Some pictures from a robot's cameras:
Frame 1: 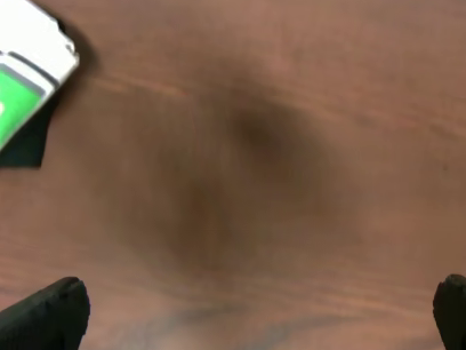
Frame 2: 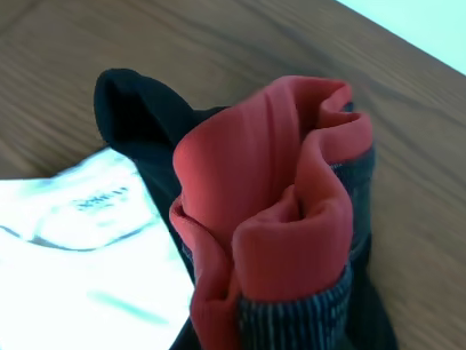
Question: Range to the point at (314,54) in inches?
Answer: 15.8

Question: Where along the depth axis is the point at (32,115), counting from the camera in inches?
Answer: 13.5

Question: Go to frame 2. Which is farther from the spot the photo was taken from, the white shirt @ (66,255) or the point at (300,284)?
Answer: white shirt @ (66,255)

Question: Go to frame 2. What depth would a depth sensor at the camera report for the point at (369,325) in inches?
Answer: 11.7

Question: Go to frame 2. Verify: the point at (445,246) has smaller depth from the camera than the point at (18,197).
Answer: No

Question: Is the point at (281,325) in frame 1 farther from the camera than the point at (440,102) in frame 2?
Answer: No

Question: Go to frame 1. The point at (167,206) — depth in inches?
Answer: 12.8

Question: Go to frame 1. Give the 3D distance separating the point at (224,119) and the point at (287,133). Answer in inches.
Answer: 2.4

